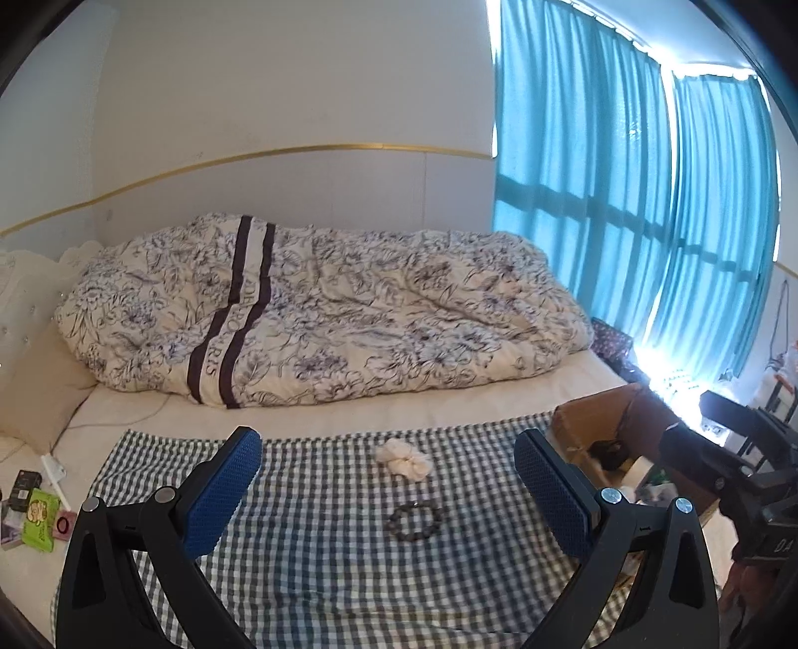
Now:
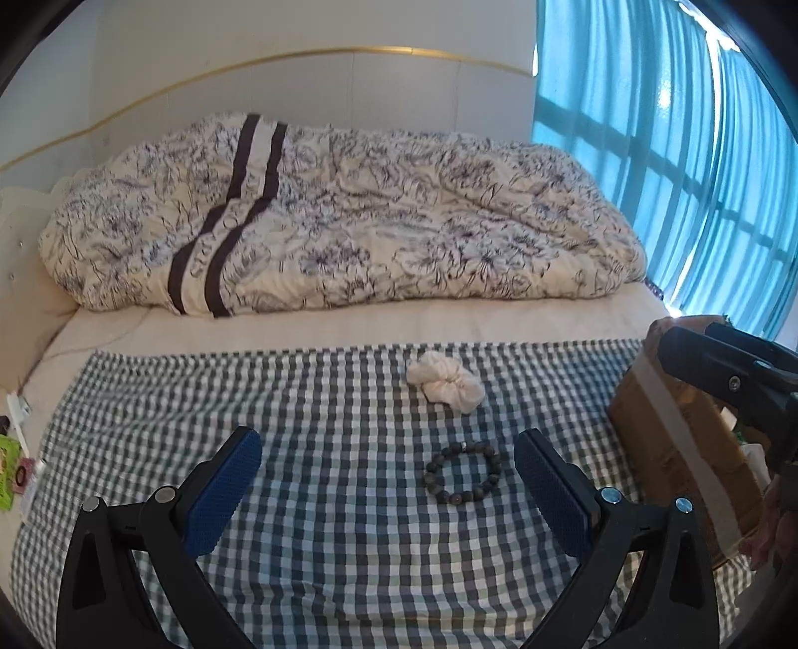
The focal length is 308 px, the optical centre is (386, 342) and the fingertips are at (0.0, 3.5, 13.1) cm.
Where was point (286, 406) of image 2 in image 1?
[292, 479]
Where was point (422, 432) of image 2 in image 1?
[387, 494]
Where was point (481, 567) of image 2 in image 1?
[428, 581]
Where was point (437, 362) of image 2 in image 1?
[395, 448]
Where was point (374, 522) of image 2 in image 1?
[354, 552]
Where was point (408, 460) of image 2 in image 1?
[377, 513]
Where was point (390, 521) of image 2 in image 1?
[365, 551]
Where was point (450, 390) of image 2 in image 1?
[406, 466]
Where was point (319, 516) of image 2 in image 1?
[318, 550]
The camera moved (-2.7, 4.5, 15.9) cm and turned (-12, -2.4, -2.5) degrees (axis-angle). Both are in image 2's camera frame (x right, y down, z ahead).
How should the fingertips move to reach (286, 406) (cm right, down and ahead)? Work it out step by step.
Match in image 1: (292, 479)
Lens distortion: too large to triangulate
Depth by eye ≈ 33.9 cm
Right of the camera ≈ -11.6 cm
Down from the camera ≈ 7.3 cm
From the fingertips = (right, down, depth) − fingertips = (-11.6, 7.3, 33.9) − (0.0, 3.5, 13.1) = (-11.6, 3.8, 20.8) cm
Between the fingers? no
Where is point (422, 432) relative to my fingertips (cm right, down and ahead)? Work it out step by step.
Match in image 1: (387, 494)
Lens distortion: too large to triangulate
Depth by eye ≈ 32.3 cm
Right of the camera ≈ 3.9 cm
Down from the camera ≈ 9.7 cm
From the fingertips = (right, down, depth) − fingertips = (3.9, 9.7, 32.3) − (0.0, 3.5, 13.1) = (3.9, 6.2, 19.2) cm
Between the fingers? no
